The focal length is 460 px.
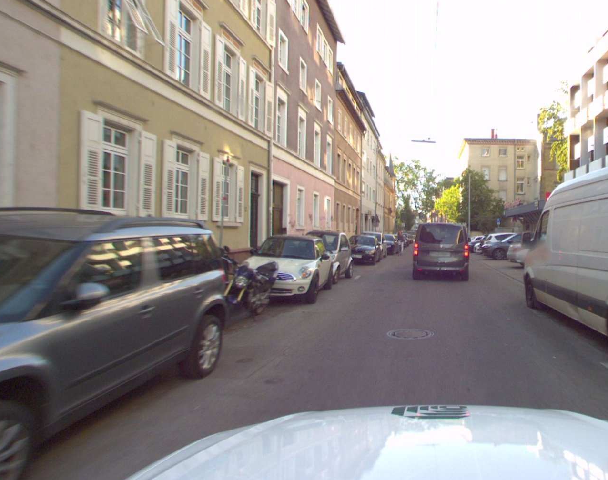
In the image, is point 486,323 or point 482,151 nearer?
point 486,323

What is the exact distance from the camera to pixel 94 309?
373 centimetres

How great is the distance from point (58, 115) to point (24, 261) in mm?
5064

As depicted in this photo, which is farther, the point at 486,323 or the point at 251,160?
the point at 251,160

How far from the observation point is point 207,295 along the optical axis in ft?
17.4

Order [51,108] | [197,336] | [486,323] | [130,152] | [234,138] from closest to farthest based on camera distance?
[197,336]
[486,323]
[51,108]
[130,152]
[234,138]

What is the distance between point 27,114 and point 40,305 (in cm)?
608

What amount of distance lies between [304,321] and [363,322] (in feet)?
3.35

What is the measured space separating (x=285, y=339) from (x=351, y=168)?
104 feet

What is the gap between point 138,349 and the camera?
4.16 metres

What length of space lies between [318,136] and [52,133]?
18.9m

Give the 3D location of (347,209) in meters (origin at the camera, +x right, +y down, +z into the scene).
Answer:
(3.49, -2.28, 35.43)

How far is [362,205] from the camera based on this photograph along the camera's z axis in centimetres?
4377

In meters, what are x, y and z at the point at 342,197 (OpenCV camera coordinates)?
(2.99, -3.02, 33.67)

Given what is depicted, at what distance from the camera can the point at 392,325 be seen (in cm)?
733

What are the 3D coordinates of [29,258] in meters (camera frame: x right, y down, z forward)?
(-2.17, 0.15, 4.57)

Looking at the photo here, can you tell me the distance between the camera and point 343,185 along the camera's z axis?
110ft

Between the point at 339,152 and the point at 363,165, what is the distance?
41.4 ft

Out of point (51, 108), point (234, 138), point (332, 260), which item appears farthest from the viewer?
point (234, 138)

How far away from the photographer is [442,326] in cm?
708

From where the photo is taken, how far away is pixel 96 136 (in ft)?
31.8

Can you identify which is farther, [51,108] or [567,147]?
[567,147]

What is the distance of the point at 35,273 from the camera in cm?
454
